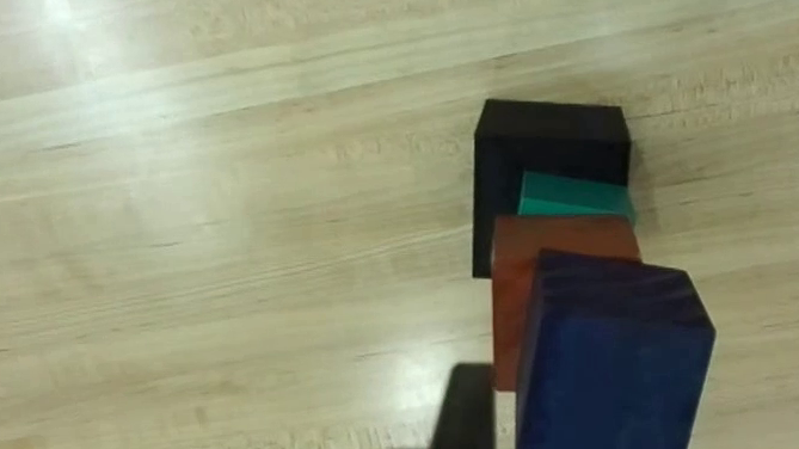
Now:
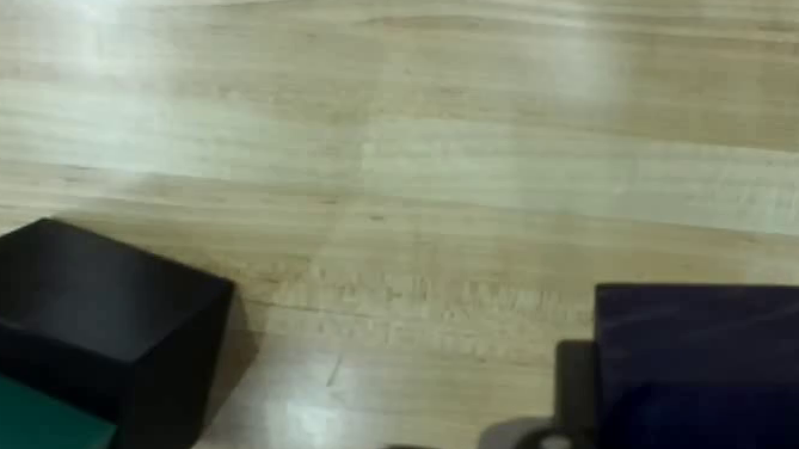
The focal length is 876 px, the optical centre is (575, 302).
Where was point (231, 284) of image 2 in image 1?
[619, 109]
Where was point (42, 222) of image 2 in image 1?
[490, 101]
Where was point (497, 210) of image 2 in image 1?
[793, 0]
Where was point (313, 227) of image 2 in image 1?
[668, 51]
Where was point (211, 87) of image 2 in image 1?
out of view
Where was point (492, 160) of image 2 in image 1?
out of view
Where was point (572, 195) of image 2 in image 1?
out of view
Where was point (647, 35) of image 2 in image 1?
out of view
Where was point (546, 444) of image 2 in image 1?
on the gripper
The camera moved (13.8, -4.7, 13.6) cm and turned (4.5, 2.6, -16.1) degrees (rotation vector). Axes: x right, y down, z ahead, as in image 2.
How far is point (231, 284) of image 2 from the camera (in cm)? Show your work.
In image 1: (619, 109)
Lens distortion: small
Corrected for the turn = (619, 109) rotated by (-4.5, -2.6, 16.1) degrees = (621, 193)
Parallax in x = 621 - 231 = 390 px
Pixels from centre = 621 - 575 = 46 px
Depth = (focal length · move right - pixels from centre · move ahead) / parallax = (876 · 13.8 - 46 · 13.6) / 390 = (12088.8 - 625.6) / 390 = 11463.2 / 390 = 29.4 cm
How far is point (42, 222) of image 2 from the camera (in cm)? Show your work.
In image 1: (490, 101)
Lens distortion: small
Corrected for the turn = (490, 101) rotated by (-4.5, -2.6, 16.1) degrees = (501, 150)
Parallax in x = 501 - 42 = 459 px
Pixels from centre = 501 - 575 = -74 px
Depth = (focal length · move right - pixels from centre · move ahead) / parallax = (876 · 13.8 - (-74) · 13.6) / 459 = (12088.8 - (-1006.4)) / 459 = 13095.2 / 459 = 28.5 cm
